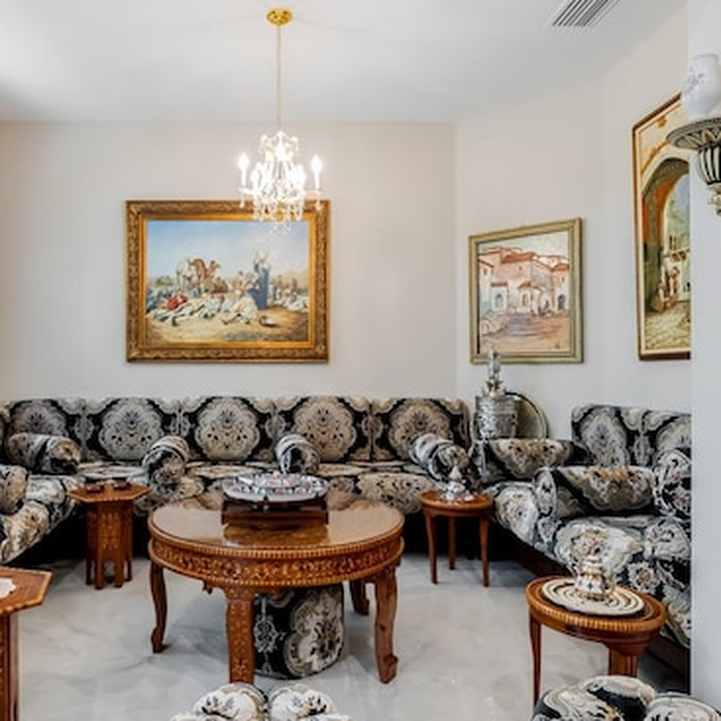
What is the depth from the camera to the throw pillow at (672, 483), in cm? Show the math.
Edges: (673, 448), (673, 516)
Real size across the line of sight ≈ 24.1 cm
Size in the image = 516 - 448 = 68 px
Focal length ≈ 600 px
Distance = focal length × real size / size in the image = 600 × 24.1 / 68 = 212.6 cm
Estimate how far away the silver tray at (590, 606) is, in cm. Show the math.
Edges: (540, 590), (644, 607)
Real size across the line of sight ≈ 33.8 cm
Size in the image = √((644 - 540)² + (607 - 590)²) = 105 px
Distance = focal length × real size / size in the image = 600 × 33.8 / 105 = 193.1 cm
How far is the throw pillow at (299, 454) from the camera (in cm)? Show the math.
Edges: (275, 456), (318, 456)
Real size across the line of sight ≈ 30.5 cm
Size in the image = 318 - 275 = 43 px
Distance = focal length × real size / size in the image = 600 × 30.5 / 43 = 425.6 cm
